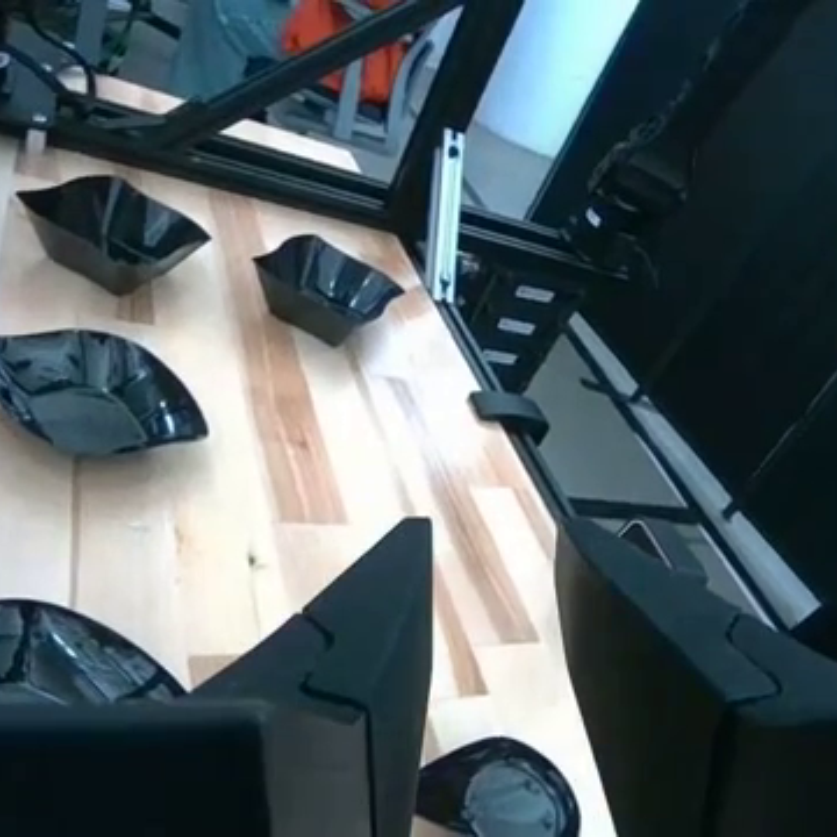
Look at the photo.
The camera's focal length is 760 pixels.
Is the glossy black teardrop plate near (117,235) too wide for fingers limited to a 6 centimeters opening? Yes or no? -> Yes.
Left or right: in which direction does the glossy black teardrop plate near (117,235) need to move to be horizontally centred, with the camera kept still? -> Right.
